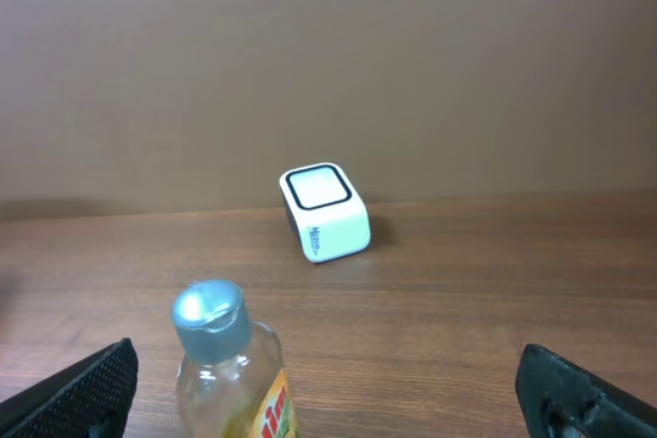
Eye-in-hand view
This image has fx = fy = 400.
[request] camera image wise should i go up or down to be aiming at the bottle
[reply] down
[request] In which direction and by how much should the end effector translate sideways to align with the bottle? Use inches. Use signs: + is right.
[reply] -1.6
